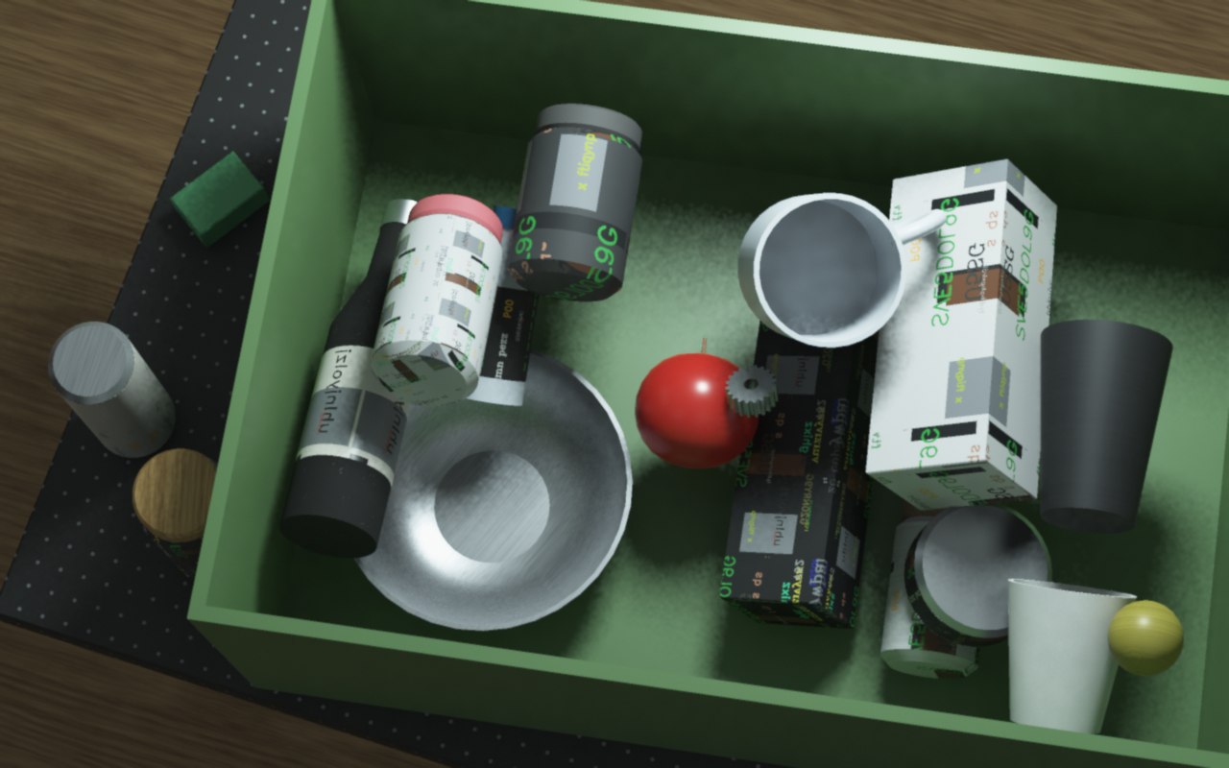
- How far is the gear from me, looking through this camera? No need to be exact.
- 159 centimeters.
- How far is the can @ (972, 570) from me, looking through this camera? No need to be exact.
- 160 centimeters.
- How far is the ball from me, looking through this camera? No need to be exact.
- 150 centimeters.
